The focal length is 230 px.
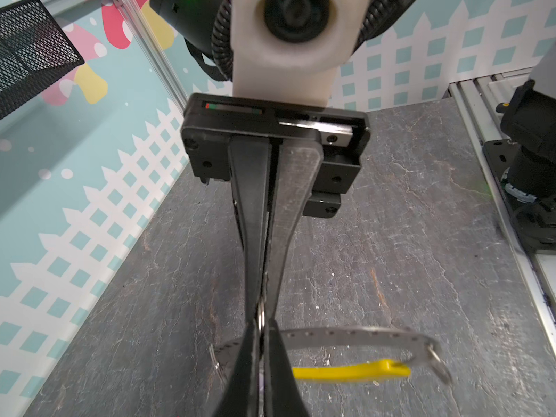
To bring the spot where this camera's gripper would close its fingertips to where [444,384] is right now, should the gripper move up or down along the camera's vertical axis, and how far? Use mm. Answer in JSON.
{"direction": "down", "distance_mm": 125}

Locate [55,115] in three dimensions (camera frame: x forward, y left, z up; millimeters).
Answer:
(442, 461, 180)

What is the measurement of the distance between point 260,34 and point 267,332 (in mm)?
94

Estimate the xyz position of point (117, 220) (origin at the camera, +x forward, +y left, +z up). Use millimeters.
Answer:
(564, 410, -27)

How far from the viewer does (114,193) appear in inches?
21.81

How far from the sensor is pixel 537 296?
0.948 ft

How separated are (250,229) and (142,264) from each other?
0.514m

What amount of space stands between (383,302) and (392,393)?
0.304 ft

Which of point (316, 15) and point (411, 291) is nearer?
point (316, 15)

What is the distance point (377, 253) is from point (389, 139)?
26.4 cm

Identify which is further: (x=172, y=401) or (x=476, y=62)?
(x=476, y=62)

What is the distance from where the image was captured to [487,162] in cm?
41.1

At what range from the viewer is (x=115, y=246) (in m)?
0.560

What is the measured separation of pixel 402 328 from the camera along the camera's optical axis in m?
0.306

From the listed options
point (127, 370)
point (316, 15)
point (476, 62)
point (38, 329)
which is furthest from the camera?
point (476, 62)

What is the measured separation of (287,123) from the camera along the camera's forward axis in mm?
124

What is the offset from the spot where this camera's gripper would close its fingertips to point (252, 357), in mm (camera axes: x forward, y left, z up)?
(-21, 0, 5)

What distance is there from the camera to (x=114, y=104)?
1.814ft

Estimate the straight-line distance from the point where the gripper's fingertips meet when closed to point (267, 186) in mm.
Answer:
60

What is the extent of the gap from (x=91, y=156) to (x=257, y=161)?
0.588m

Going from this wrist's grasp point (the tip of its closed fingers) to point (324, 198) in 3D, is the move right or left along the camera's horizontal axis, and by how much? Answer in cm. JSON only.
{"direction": "right", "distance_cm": 3.9}

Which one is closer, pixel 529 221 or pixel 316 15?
pixel 316 15

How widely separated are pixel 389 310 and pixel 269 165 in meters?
0.294

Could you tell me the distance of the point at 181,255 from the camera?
0.491m

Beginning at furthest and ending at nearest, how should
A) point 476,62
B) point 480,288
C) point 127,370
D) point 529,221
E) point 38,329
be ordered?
point 476,62, point 38,329, point 127,370, point 529,221, point 480,288

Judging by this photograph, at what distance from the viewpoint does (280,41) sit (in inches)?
2.90

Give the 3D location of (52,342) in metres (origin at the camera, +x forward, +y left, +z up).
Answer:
(0.444, 0.457, -0.253)
